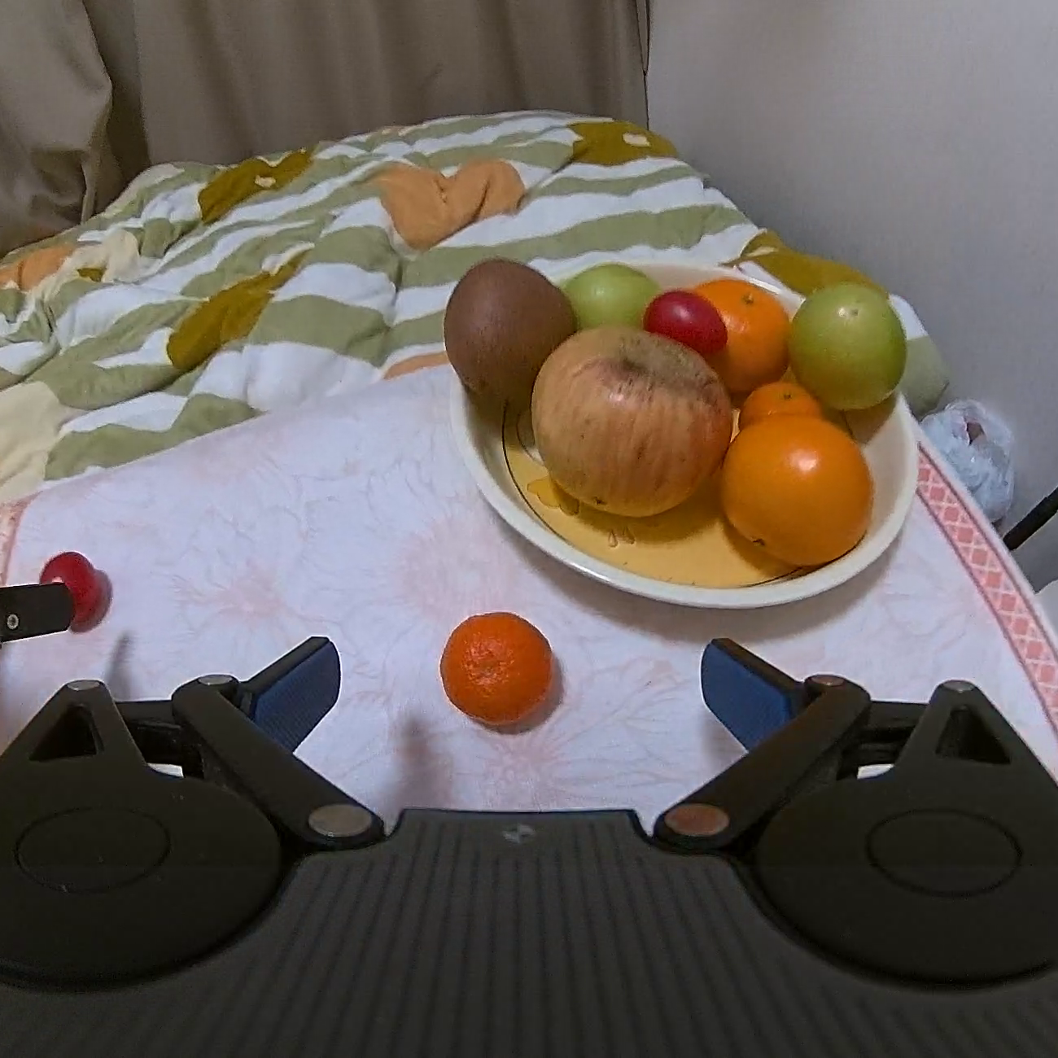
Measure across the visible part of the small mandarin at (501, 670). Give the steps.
Real size ≈ 3.5 cm
Opposite edges: (467, 716), (534, 627)
Apparent size = √((534 − 467)² + (716 − 627)²) = 111 px
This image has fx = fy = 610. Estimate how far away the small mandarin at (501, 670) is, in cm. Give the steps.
Distance from the camera = focal length × real size / apparent size = 610 × 3.5 / 111 = 19.2 cm
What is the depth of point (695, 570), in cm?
22.1
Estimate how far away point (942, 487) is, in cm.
23.3
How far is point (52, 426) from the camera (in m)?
0.565
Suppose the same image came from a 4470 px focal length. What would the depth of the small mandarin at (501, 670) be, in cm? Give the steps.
Distance from the camera = focal length × real size / apparent size = 4470 × 3.5 / 111 = 140.9 cm
